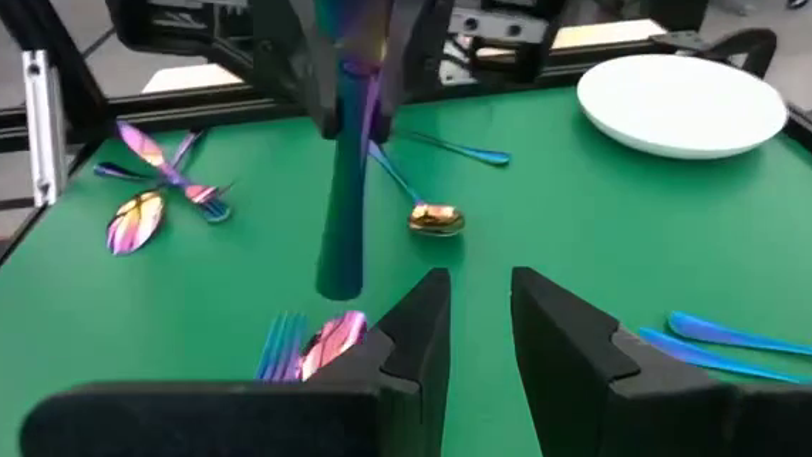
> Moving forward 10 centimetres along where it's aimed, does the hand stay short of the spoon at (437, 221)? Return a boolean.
true
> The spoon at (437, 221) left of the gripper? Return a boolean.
true
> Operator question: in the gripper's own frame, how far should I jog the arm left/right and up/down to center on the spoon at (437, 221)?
left 1.2 centimetres, down 8.2 centimetres
